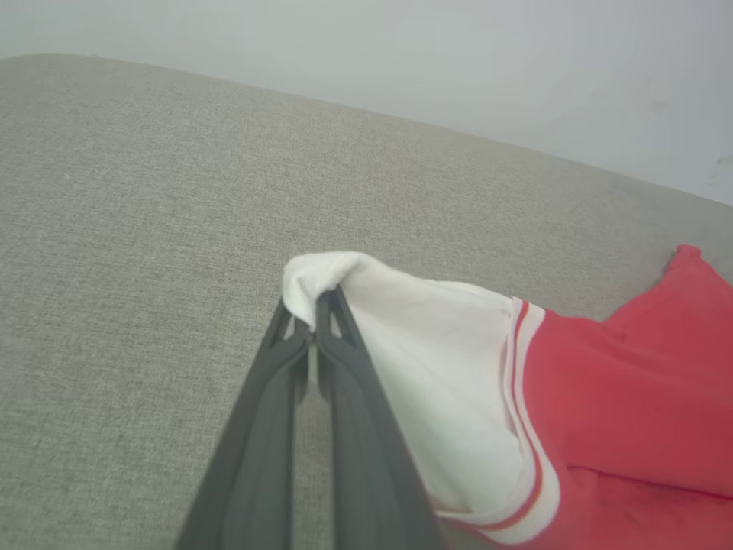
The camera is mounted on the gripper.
Along the camera's viewing axis, the spot at pixel 117,485 is 0.135 m out.
Of the spot at pixel 644,214 and the spot at pixel 545,232, the more remote from the camera is the spot at pixel 644,214.
The real-world distance between the spot at pixel 644,214 and the spot at pixel 605,226 is approximately 0.085 m.
The spot at pixel 202,43 has a depth from the camera of 0.524 m.
From the lens, the spot at pixel 709,56 is about 0.584 m away.
